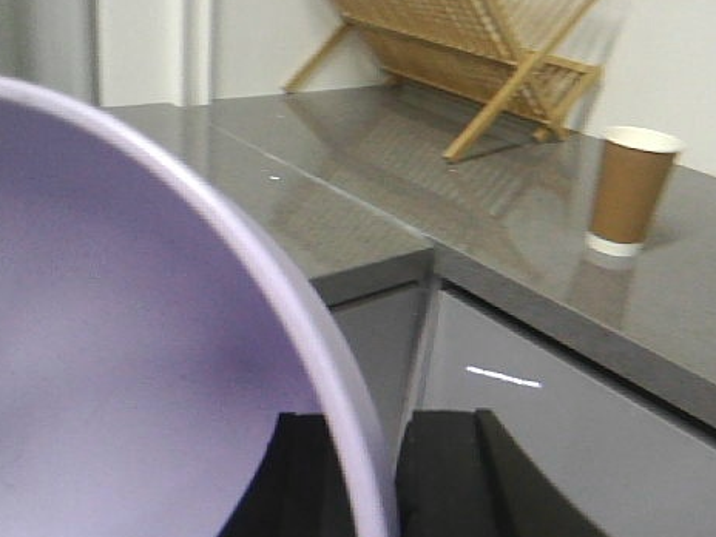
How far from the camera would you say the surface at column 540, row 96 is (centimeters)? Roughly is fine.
121 centimeters

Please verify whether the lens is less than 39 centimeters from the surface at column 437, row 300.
nope

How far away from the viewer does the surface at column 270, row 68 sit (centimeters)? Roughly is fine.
138 centimeters

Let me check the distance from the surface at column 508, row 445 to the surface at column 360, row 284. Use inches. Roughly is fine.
28 inches

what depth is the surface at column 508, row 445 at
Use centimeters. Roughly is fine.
10 centimeters

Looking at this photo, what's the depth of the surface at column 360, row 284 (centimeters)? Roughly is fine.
81 centimeters

